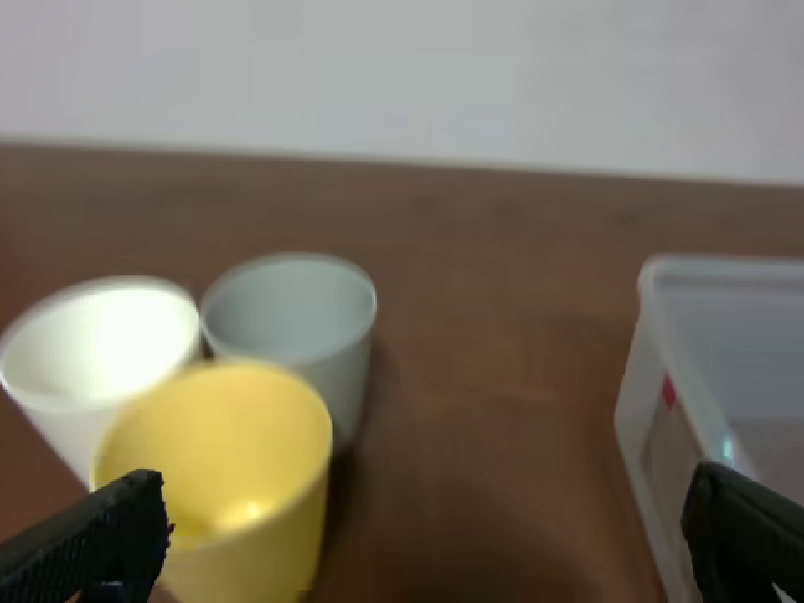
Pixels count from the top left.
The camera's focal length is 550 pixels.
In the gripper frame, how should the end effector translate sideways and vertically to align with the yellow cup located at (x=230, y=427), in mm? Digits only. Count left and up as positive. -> (+75, -73)
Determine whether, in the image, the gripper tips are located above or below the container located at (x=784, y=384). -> below
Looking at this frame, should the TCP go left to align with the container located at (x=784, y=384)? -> no
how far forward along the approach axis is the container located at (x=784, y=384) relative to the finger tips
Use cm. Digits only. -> 17.9
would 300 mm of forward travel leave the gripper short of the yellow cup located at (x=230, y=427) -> no
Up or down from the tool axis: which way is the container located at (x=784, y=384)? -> down
